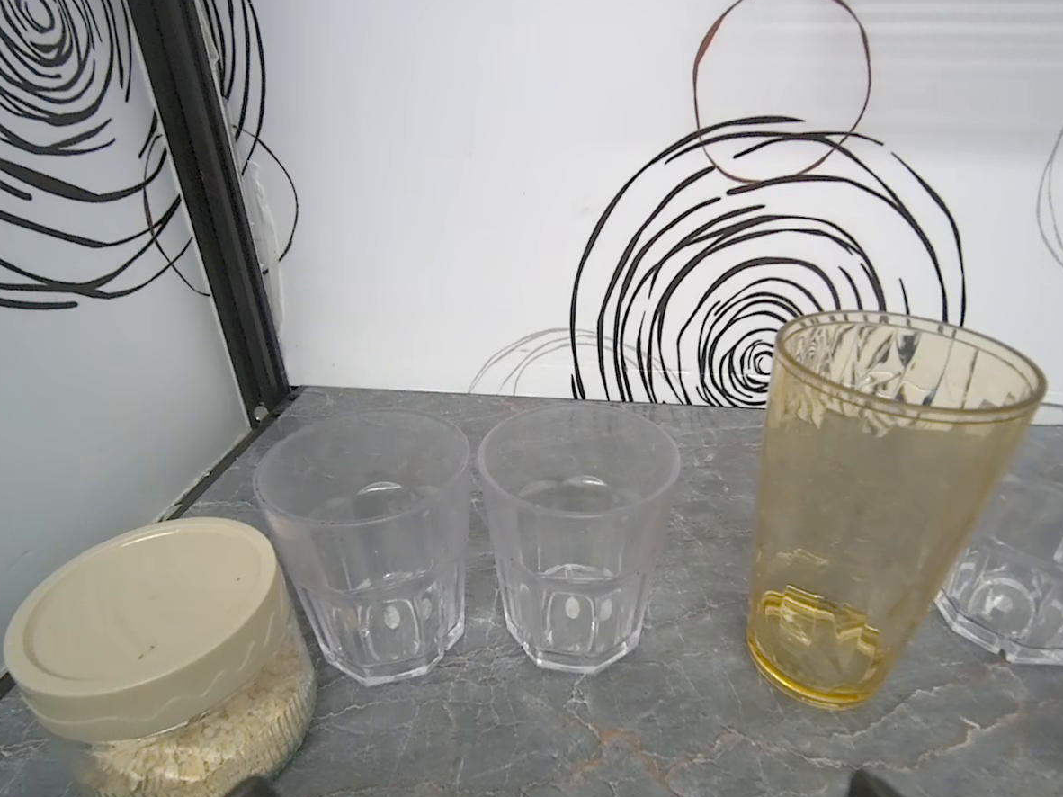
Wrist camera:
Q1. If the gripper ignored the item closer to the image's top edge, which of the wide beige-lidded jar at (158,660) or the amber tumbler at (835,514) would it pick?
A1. The wide beige-lidded jar.

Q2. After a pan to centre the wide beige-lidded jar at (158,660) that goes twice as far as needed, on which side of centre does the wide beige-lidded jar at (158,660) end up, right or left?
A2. Right.

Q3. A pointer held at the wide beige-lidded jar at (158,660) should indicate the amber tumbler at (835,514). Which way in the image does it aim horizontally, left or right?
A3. Right.

